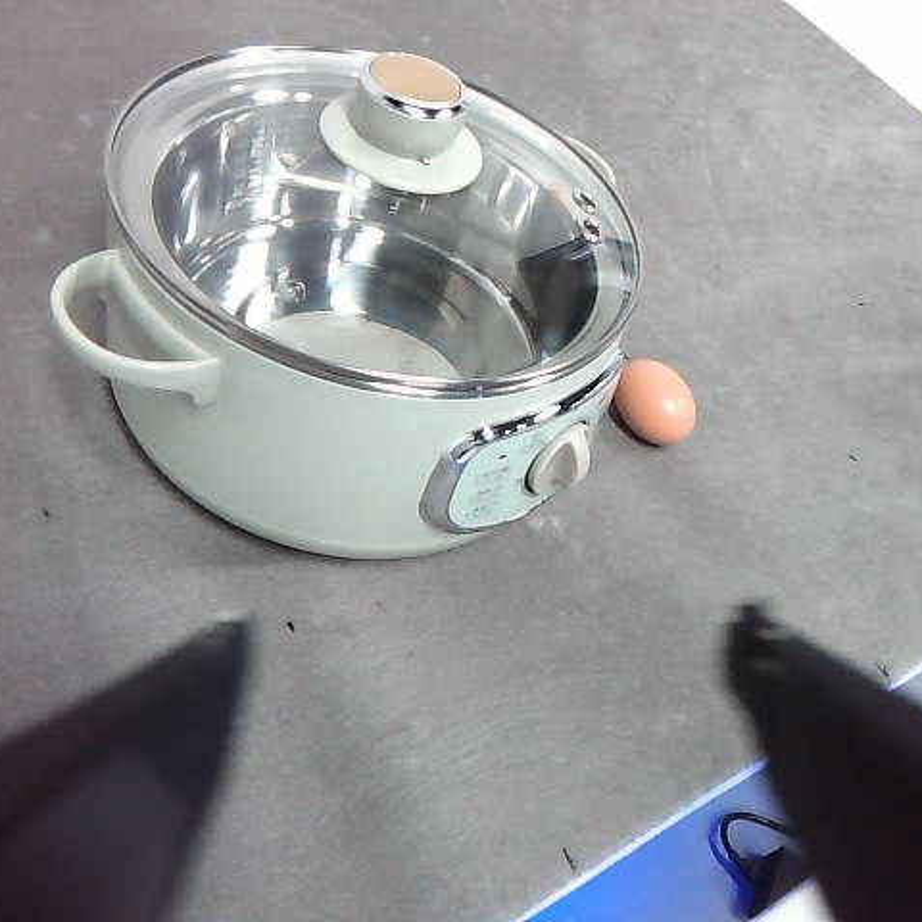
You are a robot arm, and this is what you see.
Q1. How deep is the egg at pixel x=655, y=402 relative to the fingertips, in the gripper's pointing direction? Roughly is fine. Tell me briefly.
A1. I'd say 39 cm.

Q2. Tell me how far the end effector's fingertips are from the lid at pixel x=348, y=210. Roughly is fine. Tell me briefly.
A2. I estimate 39 cm.

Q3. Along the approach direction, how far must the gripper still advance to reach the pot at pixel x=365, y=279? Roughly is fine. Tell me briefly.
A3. It's 40 cm.

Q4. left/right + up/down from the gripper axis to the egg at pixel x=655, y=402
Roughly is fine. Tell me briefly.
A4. The gripper should go 10 cm right and 8 cm down.

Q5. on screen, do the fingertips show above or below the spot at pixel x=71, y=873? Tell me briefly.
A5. The fingertips appear above the spot at pixel x=71, y=873 in the photo.

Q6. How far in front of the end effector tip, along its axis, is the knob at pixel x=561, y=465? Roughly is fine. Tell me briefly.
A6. Roughly 25 cm ahead of the tips.

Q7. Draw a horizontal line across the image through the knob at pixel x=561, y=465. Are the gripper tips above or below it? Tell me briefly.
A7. The gripper tips appear below the knob at pixel x=561, y=465 in the image.

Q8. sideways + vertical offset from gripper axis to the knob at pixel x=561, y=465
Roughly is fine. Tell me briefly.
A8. Shift 3 cm right and 7 cm down.

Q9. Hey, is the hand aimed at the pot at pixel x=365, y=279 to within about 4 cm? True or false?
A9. False.

